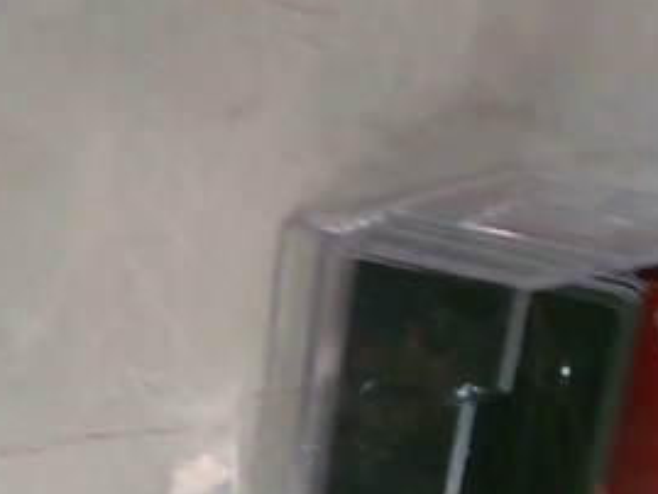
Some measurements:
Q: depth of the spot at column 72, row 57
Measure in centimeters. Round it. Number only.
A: 15
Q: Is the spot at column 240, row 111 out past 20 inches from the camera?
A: no
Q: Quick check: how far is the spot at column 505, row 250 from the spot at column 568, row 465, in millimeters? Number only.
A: 46
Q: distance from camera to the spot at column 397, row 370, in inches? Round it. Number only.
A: 8
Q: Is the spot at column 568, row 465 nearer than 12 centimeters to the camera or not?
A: no
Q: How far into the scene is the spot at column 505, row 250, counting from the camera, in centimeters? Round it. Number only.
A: 21
